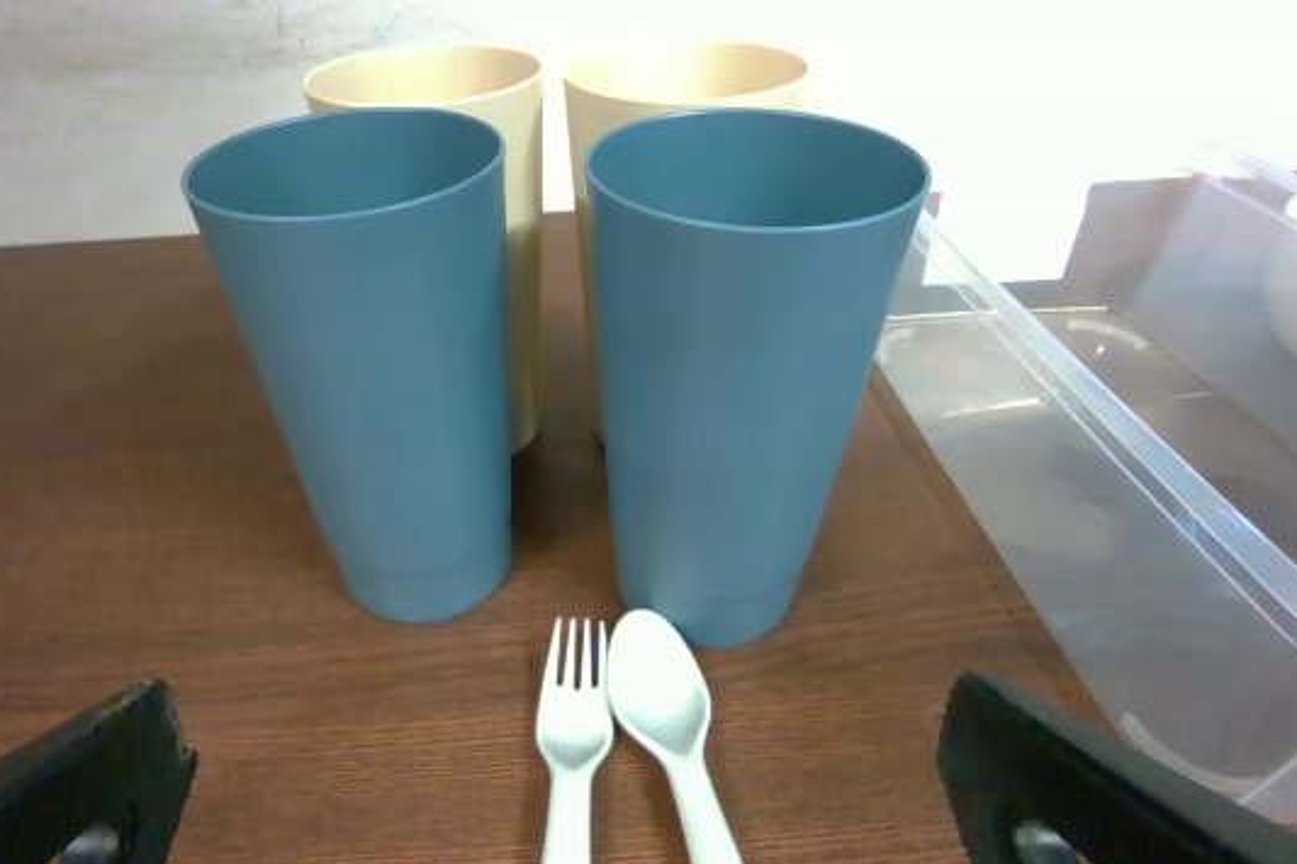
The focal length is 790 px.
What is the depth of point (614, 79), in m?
0.315
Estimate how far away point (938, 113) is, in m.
0.582
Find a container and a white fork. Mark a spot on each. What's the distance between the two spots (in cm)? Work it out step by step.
Container: pixel (1193, 295), depth ≈ 39.3 cm
White fork: pixel (573, 704), depth ≈ 26.7 cm
Gap across the image ≈ 35.2 cm
Depth gap = 39.3 − 26.7 = 12.6 cm
Distance = √(gap across the image² + depth gap²) = √(35.2² + 12.6²) = 37.4 cm
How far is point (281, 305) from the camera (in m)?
0.210
